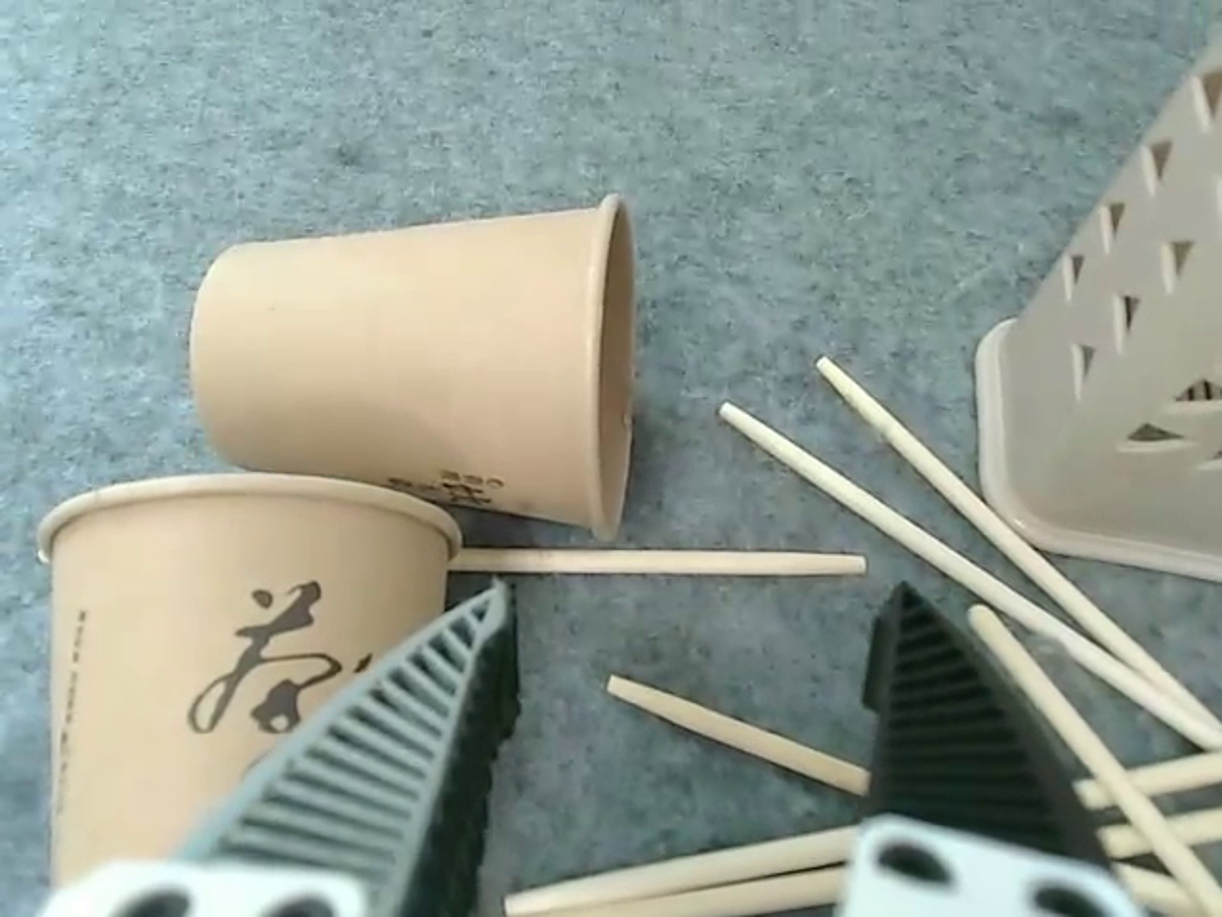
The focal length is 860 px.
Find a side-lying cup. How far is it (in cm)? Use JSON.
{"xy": [411, 365], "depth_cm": 15.4}
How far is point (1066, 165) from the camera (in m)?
0.246
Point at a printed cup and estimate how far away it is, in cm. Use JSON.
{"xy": [212, 652], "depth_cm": 12.2}
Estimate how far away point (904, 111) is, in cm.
25.5
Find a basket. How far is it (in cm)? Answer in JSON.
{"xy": [1127, 383], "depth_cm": 15.6}
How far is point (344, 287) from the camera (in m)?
0.160
